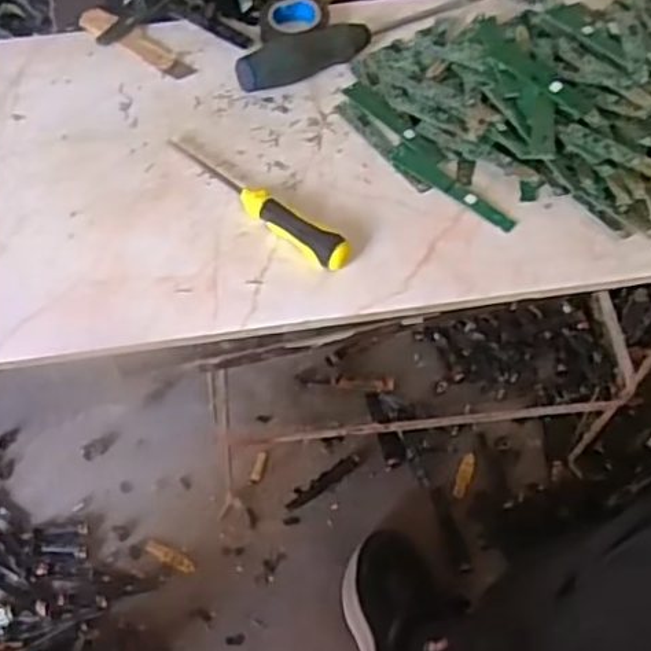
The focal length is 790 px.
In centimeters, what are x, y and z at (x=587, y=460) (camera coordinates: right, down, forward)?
(29.1, 15.3, 89.3)

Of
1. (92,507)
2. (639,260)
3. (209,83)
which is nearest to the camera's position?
(639,260)

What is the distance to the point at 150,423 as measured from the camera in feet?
3.000

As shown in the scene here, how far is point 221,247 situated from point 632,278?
262 millimetres

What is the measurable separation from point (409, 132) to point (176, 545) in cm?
50.5

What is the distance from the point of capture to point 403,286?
19.90 inches

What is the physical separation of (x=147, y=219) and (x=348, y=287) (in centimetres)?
14.0

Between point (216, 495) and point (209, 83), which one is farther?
point (216, 495)

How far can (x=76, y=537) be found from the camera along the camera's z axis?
824 mm

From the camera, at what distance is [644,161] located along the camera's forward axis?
536mm

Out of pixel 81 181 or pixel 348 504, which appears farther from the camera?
pixel 348 504

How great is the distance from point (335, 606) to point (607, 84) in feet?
1.775

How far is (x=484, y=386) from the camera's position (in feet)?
3.129

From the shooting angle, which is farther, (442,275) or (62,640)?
(62,640)

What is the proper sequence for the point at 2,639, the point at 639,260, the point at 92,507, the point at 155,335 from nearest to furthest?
1. the point at 155,335
2. the point at 639,260
3. the point at 2,639
4. the point at 92,507

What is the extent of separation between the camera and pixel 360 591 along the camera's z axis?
0.776m

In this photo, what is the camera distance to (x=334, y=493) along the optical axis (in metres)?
0.874

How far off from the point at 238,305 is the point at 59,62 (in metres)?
0.249

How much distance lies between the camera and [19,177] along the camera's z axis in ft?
1.731

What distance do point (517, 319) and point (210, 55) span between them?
0.539 meters

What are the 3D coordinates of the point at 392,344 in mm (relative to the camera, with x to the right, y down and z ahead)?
(81, 25, 985)

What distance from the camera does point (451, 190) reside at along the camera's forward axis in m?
0.545

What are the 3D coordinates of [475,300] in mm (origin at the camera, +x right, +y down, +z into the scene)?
(94, -15, 508)
